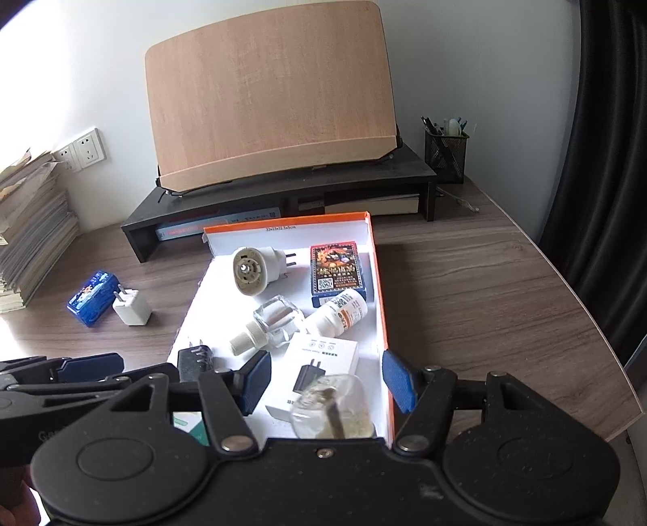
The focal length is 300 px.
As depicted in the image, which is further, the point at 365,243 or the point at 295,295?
the point at 365,243

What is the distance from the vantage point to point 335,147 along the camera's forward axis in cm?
41.1

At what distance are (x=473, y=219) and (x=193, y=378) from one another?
43.7 cm

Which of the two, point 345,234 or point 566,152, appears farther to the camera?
point 566,152

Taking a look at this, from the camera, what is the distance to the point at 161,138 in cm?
40.0

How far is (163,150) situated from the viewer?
409 mm

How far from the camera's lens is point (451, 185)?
20.39 inches

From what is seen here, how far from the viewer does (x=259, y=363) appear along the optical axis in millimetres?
117

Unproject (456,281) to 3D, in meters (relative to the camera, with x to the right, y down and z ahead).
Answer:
(0.155, -0.002, 0.331)

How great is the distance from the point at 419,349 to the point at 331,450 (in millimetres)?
233

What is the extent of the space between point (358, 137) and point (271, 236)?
0.199 metres

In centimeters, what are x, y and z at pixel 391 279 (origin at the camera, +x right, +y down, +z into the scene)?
(7.7, -0.4, 34.7)

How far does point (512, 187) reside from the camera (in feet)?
2.039

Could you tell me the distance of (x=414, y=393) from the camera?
3.55 inches

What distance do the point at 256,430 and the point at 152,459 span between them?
19.8cm

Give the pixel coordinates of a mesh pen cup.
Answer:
(447, 152)

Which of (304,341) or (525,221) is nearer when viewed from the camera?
(304,341)

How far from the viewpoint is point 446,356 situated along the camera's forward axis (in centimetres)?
26.0
